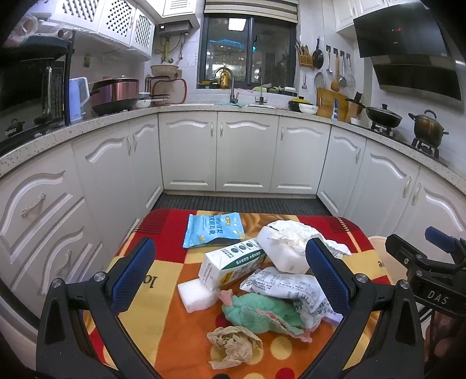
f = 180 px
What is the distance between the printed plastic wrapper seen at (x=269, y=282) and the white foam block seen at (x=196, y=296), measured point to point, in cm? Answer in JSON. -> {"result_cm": 10.2}
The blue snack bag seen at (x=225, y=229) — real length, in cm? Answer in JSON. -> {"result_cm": 11.8}
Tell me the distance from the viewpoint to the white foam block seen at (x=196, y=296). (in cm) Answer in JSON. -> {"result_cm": 21.5}
